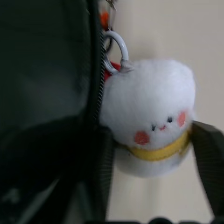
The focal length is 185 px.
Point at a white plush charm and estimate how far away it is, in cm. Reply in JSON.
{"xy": [148, 123], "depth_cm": 8.2}
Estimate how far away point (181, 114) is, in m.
0.085
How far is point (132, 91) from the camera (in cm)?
8.1
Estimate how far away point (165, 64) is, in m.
0.087
